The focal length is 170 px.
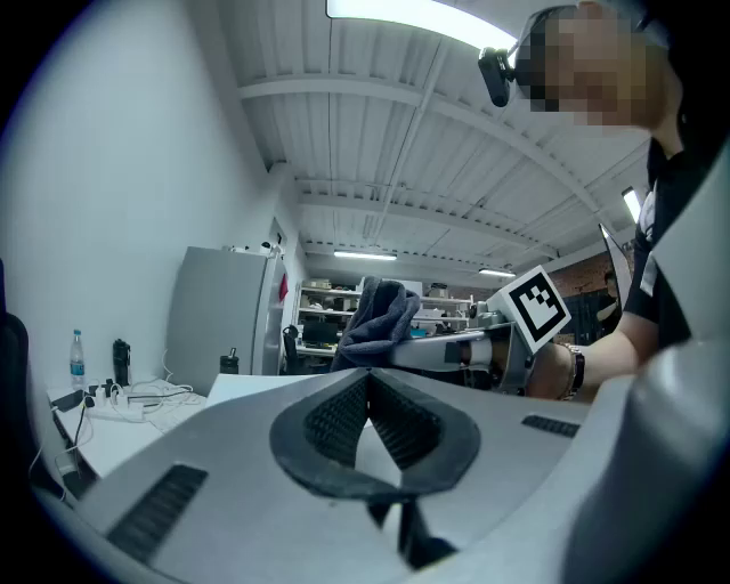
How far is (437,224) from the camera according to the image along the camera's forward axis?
2.430 metres

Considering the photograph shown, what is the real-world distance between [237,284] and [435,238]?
3252 mm

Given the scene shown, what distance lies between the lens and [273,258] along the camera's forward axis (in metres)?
0.830

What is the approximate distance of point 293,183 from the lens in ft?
6.222

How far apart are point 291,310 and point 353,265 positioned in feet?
5.591

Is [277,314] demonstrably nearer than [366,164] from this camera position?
Yes

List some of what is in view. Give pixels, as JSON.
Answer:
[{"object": "cloth", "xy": [382, 315]}]

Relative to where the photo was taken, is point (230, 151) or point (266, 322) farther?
point (230, 151)

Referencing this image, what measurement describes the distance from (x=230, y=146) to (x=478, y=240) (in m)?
3.869

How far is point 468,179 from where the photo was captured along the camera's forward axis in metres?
1.726

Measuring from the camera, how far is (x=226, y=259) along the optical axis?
75.3cm

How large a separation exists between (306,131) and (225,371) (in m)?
2.015

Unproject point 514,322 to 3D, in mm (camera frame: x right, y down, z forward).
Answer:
(128, 32, 119)

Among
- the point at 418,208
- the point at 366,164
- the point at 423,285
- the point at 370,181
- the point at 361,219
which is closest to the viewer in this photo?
the point at 366,164

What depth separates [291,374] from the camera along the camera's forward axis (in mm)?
1939

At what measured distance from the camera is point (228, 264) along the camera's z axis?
29.66 inches

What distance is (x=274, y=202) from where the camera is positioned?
1.515 meters

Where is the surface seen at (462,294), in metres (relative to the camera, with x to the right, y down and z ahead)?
(2.593, 0.276, 4.260)
